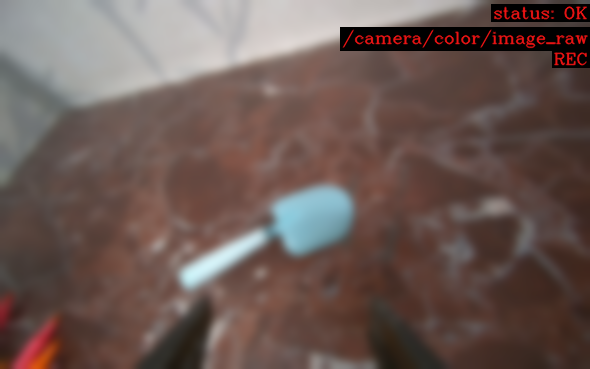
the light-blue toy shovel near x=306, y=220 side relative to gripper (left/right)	Right.
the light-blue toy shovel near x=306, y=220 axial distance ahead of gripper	11.9 cm.
